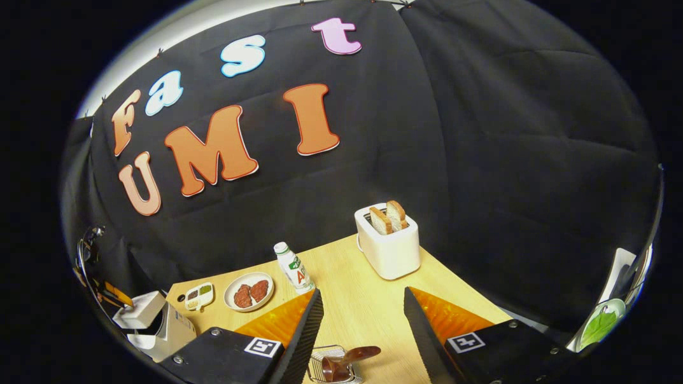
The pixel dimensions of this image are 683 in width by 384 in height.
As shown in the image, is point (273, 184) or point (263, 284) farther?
point (273, 184)

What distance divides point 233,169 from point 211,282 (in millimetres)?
545

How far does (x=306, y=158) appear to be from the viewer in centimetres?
74.8

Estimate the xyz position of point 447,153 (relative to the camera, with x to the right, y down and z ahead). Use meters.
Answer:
(0.475, -0.204, 0.817)

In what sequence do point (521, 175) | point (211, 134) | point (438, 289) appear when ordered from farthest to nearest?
1. point (211, 134)
2. point (521, 175)
3. point (438, 289)

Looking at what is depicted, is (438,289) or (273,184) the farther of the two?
(273,184)

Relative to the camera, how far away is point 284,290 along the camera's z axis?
549 millimetres

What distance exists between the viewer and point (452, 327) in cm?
6.9

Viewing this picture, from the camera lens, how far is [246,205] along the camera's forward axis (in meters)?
0.726

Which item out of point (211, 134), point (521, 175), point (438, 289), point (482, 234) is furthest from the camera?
point (482, 234)

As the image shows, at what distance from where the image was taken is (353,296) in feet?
1.527

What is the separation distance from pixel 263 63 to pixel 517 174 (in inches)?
41.19

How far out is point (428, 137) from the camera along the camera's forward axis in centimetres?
85.5

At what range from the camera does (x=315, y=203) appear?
0.804 metres

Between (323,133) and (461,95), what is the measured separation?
590 millimetres

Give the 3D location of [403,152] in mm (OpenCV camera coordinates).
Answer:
(264, -198, 840)

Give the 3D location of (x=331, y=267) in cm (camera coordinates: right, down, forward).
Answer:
(-3.6, 27.8, 61.8)

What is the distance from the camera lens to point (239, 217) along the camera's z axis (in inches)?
28.69

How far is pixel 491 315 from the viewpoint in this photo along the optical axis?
25.8 cm

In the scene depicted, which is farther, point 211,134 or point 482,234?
point 482,234

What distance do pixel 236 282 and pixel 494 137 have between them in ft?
3.653

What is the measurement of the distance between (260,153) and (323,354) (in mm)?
720

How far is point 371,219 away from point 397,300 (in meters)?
0.264
